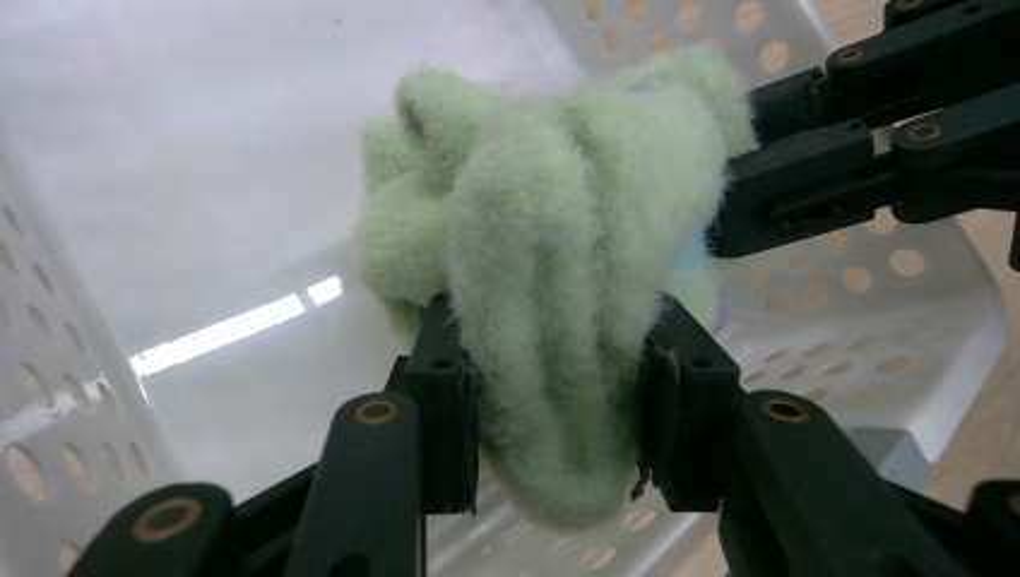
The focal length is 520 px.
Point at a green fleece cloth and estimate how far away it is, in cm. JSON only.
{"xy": [542, 203], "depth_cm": 6.7}
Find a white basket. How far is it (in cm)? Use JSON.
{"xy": [188, 104], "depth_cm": 16.1}
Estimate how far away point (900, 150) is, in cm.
10.1
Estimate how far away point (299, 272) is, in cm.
16.0
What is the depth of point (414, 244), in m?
0.086
